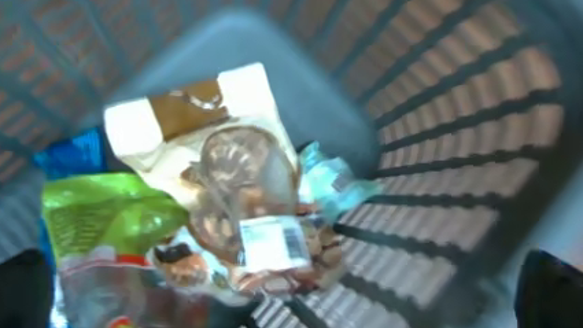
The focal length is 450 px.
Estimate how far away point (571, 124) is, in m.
0.21
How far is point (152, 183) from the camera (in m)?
0.38
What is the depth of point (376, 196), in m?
0.36
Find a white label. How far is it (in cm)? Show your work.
Location: (273, 240)
Opposite edges: (242, 245), (306, 241)
Apparent size = √((306 - 242)² + (245 - 241)²) = 64 px
Actual size ≈ 4.8 cm
Distance from the camera = focal length · actual size / apparent size = 450 · 4.8 / 64 = 33.8 cm
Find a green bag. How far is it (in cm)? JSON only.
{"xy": [104, 218], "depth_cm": 35.6}
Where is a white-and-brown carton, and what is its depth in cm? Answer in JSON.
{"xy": [187, 117], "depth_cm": 41.3}
